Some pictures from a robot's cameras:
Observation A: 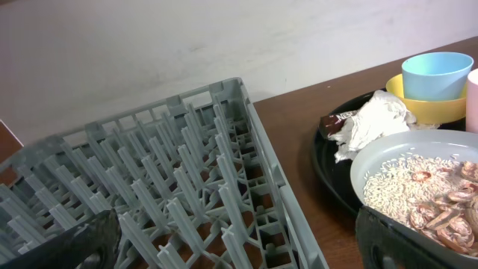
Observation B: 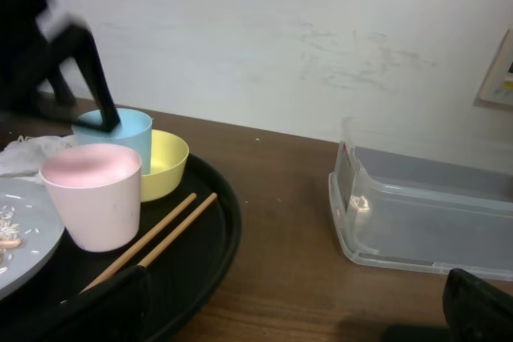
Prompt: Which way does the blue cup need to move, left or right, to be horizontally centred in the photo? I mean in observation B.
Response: right

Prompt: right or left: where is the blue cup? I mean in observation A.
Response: right

